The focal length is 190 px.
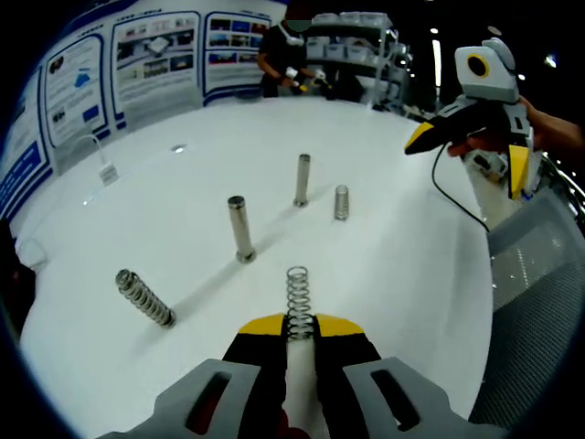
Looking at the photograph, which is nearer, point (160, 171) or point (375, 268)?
point (375, 268)

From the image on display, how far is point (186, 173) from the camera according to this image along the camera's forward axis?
0.857ft

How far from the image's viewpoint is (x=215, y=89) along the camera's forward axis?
1.665 metres

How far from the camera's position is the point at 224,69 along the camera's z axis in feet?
5.148

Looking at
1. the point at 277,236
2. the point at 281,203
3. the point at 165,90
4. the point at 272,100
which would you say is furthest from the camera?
the point at 165,90

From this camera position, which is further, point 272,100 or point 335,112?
point 272,100

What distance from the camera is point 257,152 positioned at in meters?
0.323

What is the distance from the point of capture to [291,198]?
0.735 ft

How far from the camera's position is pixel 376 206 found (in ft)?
0.741

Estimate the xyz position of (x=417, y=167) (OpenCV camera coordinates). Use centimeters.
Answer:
(26.6, -12.3, 35.1)

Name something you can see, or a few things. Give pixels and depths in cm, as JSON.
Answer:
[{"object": "held spring", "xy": [296, 293], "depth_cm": 13.6}]

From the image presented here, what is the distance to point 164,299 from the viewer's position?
11.8cm

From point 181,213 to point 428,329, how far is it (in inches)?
10.48

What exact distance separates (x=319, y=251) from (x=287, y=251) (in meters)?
0.028

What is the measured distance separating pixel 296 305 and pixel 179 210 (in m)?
0.167

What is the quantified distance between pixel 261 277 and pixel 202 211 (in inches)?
4.25

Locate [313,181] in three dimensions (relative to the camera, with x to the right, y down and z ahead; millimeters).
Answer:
(23, -58, 256)

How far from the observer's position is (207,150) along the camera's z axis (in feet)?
1.079
